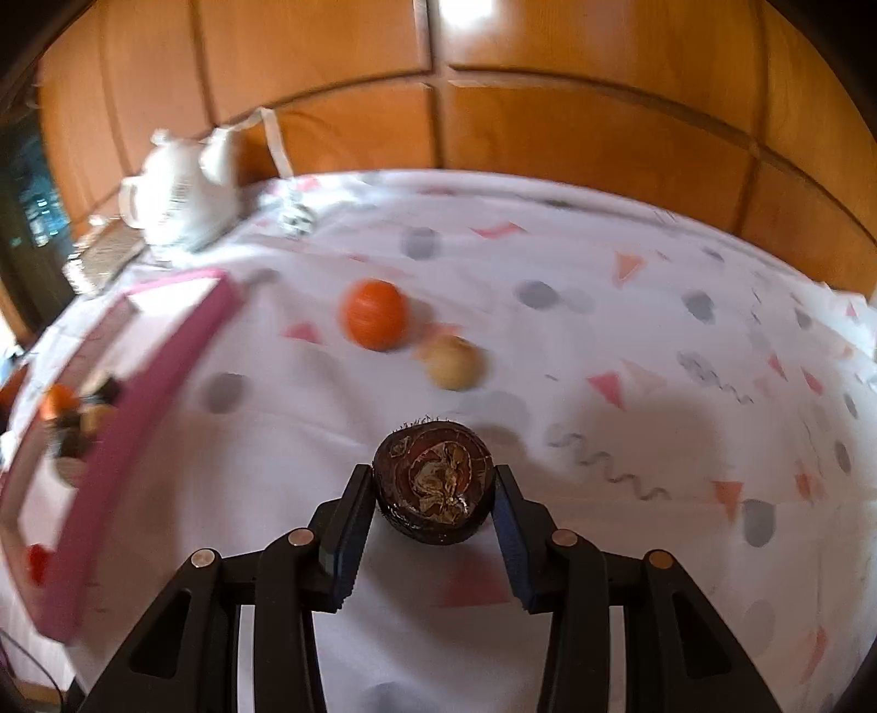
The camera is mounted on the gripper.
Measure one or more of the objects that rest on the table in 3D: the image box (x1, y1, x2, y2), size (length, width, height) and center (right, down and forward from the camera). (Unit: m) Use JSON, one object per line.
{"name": "small tan round fruit", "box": [423, 335, 484, 391], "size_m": [0.028, 0.020, 0.017], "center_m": [0.008, 0.005, 0.168]}

